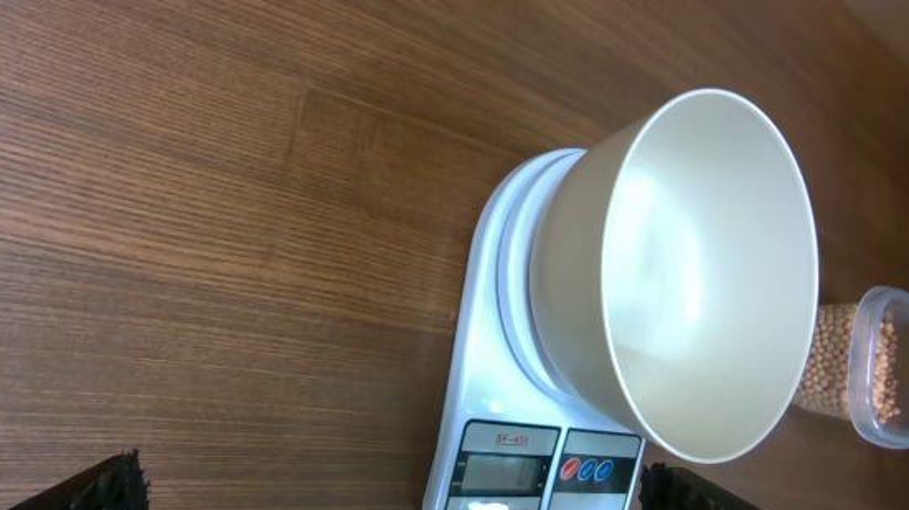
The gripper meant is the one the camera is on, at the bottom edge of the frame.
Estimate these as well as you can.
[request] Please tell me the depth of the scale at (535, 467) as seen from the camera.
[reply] 29.7 cm
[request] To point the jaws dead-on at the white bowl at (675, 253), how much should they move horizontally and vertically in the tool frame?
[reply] Right: 16.0 cm; down: 4.3 cm
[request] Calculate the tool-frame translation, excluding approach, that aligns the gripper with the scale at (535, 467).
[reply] Right: 7.2 cm; down: 14.3 cm
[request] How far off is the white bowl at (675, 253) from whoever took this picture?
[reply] 31.7 cm
